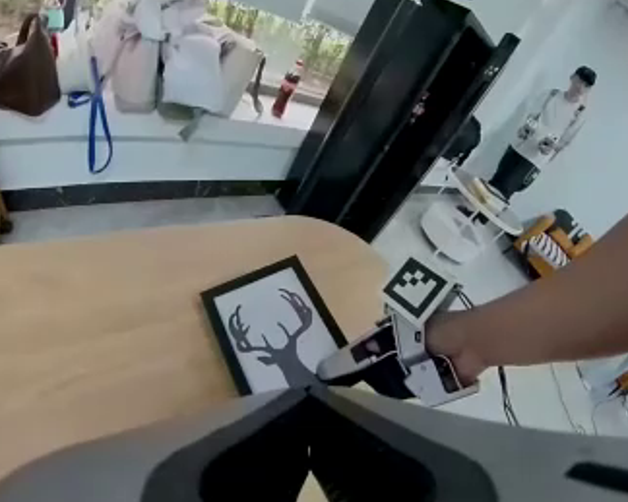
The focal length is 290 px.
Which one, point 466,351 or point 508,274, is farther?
point 508,274

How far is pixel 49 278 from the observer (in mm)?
298

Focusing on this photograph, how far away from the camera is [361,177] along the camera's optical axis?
1.030 m

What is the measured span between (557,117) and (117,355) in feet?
10.205

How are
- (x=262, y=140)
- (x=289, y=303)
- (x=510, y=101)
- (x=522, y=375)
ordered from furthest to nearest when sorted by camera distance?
(x=510, y=101)
(x=522, y=375)
(x=262, y=140)
(x=289, y=303)

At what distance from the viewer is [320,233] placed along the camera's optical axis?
61.8cm

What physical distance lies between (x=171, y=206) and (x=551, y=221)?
297.3cm

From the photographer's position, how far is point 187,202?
3.630ft

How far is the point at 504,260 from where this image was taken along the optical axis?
2317 mm

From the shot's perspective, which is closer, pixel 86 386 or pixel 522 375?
pixel 86 386

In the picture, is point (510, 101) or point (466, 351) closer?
point (466, 351)

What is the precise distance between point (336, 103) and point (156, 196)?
2.533 ft

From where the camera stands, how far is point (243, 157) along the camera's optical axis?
43.41 inches

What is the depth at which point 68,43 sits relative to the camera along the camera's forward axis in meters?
0.527

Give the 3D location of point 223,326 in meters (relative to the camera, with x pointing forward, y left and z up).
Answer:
(0.377, 0.120, -0.103)

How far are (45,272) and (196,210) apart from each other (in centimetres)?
83.6

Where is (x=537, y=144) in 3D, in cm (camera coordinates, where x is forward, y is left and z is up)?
(213.7, -198.7, 91.9)

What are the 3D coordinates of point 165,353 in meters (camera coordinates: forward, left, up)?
(0.321, 0.178, -0.126)

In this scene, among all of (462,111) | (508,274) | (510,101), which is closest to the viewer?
(462,111)

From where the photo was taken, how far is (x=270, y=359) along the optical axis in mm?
376

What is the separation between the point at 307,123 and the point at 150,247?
995 mm

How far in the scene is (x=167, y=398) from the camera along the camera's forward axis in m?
0.289

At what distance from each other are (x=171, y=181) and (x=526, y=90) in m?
2.582
